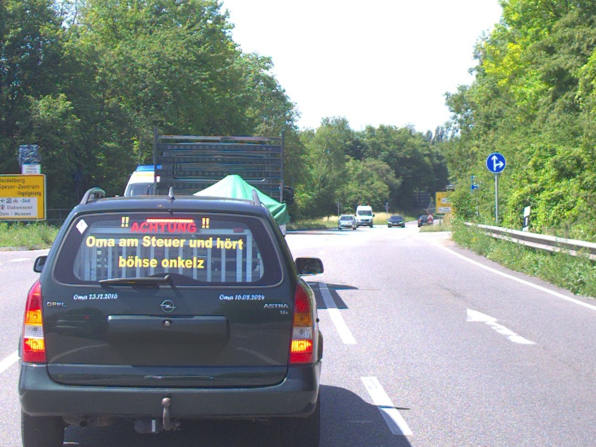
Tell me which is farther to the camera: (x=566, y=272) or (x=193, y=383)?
(x=566, y=272)

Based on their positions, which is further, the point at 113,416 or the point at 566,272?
the point at 566,272

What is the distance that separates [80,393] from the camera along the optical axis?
7.93m

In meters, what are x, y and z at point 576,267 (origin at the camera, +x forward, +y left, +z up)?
(26.78, -4.72, -0.74)

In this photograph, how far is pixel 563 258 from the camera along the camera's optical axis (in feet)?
98.8

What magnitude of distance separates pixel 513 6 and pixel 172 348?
48121 millimetres

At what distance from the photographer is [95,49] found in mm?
79645

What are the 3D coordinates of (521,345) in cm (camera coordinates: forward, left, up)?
(1570, -222, -121)

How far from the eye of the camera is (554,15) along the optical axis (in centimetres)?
5641

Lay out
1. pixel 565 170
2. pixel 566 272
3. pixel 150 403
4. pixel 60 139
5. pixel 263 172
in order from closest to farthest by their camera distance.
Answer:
pixel 150 403 < pixel 263 172 < pixel 566 272 < pixel 565 170 < pixel 60 139

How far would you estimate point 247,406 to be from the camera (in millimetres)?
7935

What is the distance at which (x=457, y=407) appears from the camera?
1097cm

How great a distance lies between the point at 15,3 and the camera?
239ft

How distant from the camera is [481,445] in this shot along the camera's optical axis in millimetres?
9454

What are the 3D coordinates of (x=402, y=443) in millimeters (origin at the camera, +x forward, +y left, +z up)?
(9159, -604, -1267)

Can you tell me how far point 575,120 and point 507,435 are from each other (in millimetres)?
41820

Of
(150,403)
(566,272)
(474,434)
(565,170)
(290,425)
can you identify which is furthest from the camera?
(565,170)

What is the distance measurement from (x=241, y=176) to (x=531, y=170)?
26.7m

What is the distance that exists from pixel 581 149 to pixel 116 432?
3831cm

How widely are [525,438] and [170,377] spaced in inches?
106

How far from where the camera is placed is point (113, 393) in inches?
311

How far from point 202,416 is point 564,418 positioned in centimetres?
346

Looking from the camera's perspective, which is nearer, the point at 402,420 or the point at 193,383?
the point at 193,383
